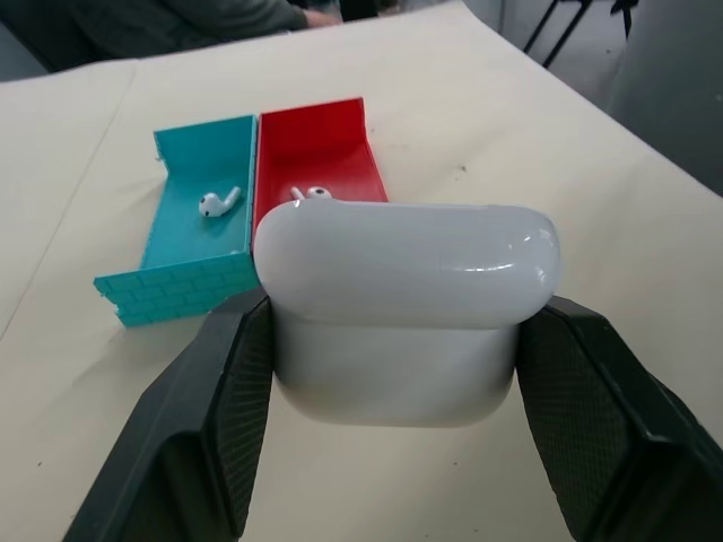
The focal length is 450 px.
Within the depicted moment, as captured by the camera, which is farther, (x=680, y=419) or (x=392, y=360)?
(x=392, y=360)

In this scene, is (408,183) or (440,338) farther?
(408,183)

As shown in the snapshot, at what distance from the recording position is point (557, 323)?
0.263 feet

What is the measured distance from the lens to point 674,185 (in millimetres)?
301

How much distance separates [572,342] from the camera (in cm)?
7.4

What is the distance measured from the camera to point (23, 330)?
0.28 meters

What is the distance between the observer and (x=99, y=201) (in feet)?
1.25

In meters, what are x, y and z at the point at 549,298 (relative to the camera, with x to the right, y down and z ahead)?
(0.034, 0.005, 0.080)

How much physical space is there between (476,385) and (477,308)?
0.02m

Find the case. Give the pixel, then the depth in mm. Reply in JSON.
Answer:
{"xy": [407, 260], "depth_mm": 76}

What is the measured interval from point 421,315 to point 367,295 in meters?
0.01

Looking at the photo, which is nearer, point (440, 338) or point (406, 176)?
point (440, 338)

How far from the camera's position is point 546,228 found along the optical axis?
0.08 m

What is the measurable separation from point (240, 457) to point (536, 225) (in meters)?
0.06

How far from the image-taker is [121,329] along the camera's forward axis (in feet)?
0.88

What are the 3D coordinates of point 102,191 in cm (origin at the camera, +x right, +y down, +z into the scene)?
(-22.8, -7.1, 39.3)

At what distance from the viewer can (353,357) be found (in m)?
0.09

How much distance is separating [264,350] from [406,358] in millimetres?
27
